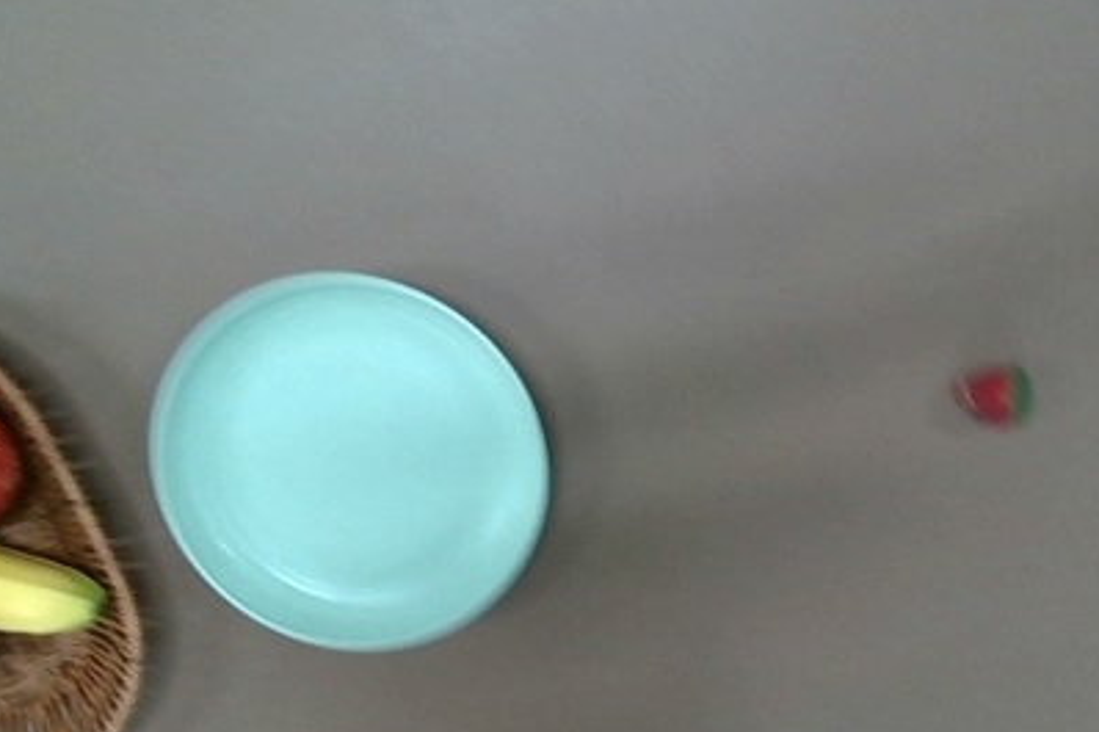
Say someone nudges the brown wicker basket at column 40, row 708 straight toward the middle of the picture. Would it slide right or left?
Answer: right
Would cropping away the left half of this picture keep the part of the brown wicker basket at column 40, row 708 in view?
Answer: no
